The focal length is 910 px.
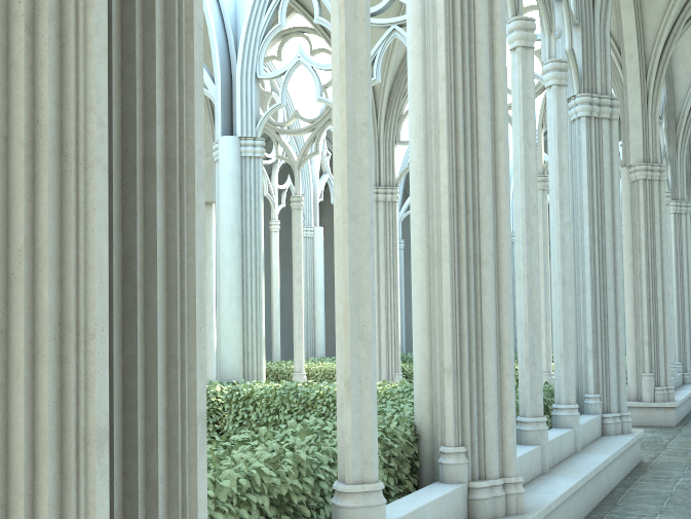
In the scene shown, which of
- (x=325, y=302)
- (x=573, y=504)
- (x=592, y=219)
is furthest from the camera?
(x=325, y=302)

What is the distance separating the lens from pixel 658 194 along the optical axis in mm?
14108

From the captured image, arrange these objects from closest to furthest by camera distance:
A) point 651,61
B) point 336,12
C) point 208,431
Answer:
point 336,12
point 208,431
point 651,61

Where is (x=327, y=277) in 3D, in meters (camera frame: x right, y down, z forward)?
(-0.61, 0.63, 30.83)

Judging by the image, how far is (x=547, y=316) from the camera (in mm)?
14805

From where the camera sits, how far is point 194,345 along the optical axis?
258 cm

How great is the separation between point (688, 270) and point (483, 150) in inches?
548

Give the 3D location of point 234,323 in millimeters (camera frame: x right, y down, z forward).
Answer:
(-1408, 814, 11676)

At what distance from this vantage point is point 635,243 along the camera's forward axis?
46.4ft

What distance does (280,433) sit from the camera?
576 centimetres

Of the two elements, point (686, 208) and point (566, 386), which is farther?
point (686, 208)

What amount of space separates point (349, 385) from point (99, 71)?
7.57 ft

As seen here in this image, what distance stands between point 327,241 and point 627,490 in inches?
909

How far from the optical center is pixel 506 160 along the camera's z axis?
5.77m

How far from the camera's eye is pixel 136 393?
2.53 m

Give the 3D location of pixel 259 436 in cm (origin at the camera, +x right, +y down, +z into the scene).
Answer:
(-53, 109, 562)

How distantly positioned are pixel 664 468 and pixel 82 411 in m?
8.57

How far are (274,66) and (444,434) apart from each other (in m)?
16.2

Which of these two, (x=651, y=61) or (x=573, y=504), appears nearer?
(x=573, y=504)

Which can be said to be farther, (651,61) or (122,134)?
(651,61)

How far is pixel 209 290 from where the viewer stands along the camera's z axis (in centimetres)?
1764

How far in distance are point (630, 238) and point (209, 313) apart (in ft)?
26.2

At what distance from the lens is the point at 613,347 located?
32.0 feet
